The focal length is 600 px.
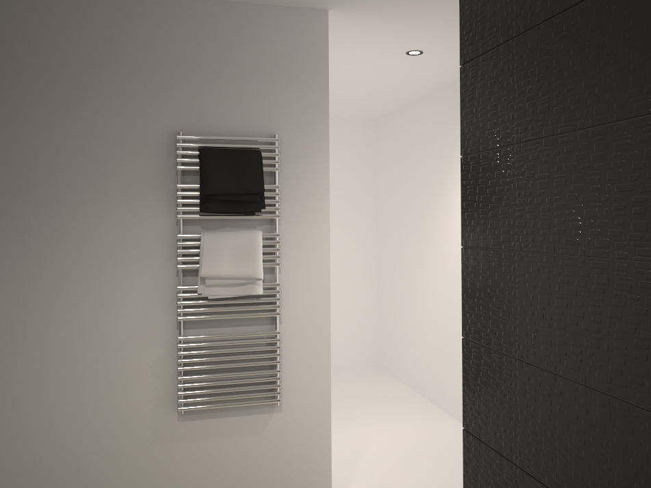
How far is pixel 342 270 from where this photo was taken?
6.13 metres

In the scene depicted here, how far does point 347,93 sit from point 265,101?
7.08ft

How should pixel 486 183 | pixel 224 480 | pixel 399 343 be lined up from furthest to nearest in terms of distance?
pixel 399 343 > pixel 224 480 > pixel 486 183

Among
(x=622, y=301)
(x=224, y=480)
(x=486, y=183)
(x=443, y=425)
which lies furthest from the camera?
(x=443, y=425)

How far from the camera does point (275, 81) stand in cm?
288

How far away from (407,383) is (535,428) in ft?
13.3

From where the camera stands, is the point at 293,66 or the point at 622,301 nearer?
the point at 622,301

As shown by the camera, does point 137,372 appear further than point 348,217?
No

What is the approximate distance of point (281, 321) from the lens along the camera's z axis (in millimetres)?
2930

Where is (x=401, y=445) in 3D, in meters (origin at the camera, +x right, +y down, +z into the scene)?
(0.51, 1.34, 4.07)

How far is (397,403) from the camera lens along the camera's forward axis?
16.4 ft

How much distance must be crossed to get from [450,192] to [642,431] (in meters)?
3.50

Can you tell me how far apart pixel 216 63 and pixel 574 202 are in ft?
6.44

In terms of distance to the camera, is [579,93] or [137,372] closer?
[579,93]

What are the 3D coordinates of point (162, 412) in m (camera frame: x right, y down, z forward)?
(-0.74, 0.77, 2.81)

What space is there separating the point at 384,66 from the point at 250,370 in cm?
225

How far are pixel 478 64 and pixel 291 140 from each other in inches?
52.1

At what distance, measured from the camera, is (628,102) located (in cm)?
117

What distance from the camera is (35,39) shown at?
2.61 m

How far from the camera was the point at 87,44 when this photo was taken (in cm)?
266

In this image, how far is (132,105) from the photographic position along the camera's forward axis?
2.72m

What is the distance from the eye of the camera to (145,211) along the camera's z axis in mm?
2754

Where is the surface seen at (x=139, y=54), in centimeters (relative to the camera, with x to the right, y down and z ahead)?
(-84, -86, 272)
